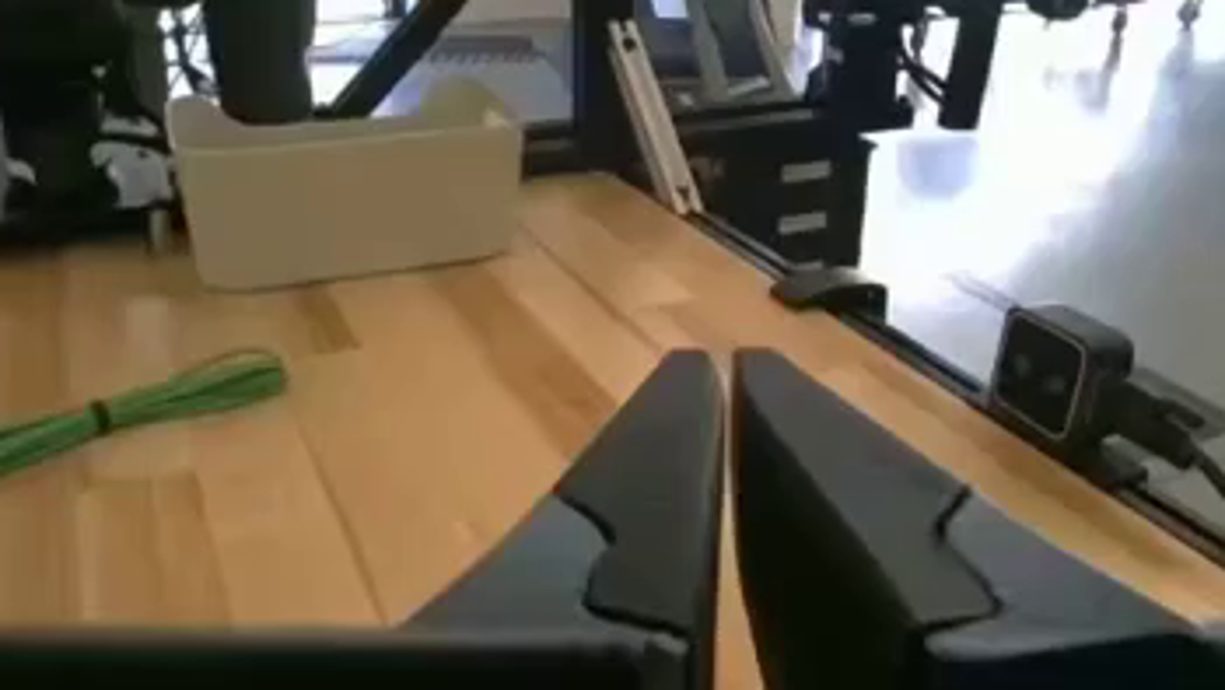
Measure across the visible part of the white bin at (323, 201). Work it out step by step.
Real size ≈ 18.1 cm
Opposite edges: (184, 196), (519, 174)
Apparent size = √((519 − 184)² + (196 − 174)²) = 336 px
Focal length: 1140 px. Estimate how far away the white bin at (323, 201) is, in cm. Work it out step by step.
Depth = focal length × real size / apparent size = 1140 × 18.1 / 336 = 61.4 cm
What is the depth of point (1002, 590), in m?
0.062
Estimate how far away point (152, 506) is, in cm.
43.0
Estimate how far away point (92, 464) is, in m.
0.456
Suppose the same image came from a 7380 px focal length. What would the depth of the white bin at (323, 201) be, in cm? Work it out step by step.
Depth = focal length × real size / apparent size = 7380 × 18.1 / 336 = 397.6 cm
